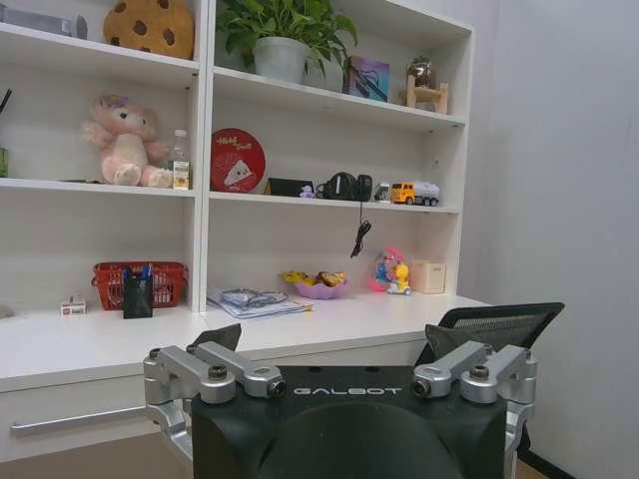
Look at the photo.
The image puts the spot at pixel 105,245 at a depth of 1193 mm.
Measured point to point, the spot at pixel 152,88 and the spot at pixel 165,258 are 539 mm apart.
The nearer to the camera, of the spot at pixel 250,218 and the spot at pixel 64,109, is the spot at pixel 64,109.
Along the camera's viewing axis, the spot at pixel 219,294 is 1175 mm out.
